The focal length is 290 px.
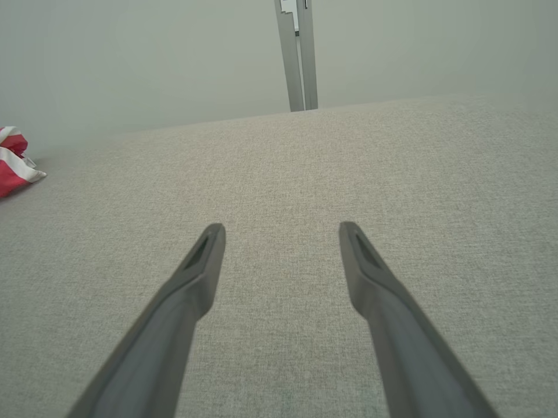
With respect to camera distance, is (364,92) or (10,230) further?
(364,92)

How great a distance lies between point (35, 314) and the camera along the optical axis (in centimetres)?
24.0

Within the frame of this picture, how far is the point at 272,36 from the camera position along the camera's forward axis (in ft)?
2.15

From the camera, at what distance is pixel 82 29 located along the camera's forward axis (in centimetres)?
66.8

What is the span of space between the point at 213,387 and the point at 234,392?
15 millimetres

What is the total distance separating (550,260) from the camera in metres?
0.20

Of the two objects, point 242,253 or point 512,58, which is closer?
point 242,253

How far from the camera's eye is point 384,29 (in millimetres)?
626

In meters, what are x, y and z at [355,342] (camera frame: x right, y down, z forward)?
(0.050, 0.088, 0.188)

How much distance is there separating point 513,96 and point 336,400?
0.46 metres

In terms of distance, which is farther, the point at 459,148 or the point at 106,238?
the point at 459,148

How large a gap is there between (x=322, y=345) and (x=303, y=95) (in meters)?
0.68

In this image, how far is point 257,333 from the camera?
20.1 centimetres

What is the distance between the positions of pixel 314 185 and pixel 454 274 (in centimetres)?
14.6

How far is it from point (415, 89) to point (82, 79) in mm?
879

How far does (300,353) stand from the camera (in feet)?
0.62

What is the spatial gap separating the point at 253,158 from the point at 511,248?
267 mm

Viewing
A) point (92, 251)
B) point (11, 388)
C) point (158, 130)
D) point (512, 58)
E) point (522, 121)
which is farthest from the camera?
point (512, 58)

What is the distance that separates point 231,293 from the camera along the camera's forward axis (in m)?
0.22

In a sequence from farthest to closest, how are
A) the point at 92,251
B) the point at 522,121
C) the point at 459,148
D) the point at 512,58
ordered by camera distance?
the point at 512,58 > the point at 522,121 > the point at 459,148 > the point at 92,251

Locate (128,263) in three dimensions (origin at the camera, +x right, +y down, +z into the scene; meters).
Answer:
(-0.140, 0.051, 0.261)

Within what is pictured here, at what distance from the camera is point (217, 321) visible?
8.29 inches

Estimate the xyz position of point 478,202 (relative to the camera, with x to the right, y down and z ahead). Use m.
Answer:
(0.175, -0.005, 0.251)
